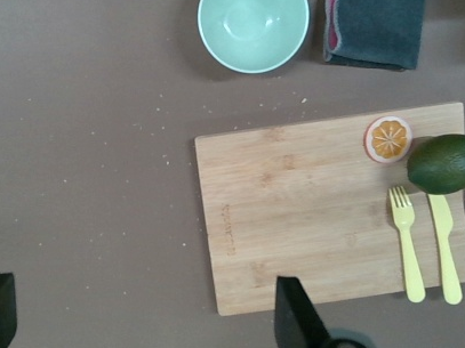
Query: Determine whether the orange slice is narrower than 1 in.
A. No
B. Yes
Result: A. No
